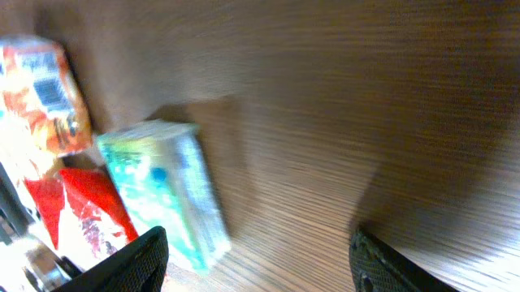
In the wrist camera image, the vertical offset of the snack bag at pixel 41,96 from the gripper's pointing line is 3.1 centimeters up.
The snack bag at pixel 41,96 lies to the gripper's left.
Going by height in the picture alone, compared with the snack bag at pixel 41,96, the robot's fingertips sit lower.
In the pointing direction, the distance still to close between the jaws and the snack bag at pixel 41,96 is 8.8 centimeters.
